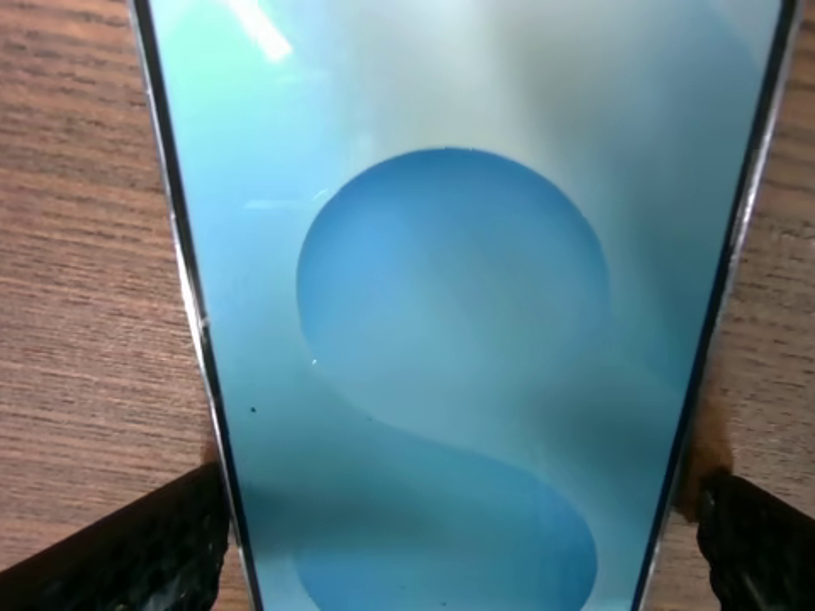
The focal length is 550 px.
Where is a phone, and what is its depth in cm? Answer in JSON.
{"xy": [462, 167], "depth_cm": 6.8}
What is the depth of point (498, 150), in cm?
6.7
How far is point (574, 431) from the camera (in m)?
0.085
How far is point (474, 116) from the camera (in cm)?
6.5
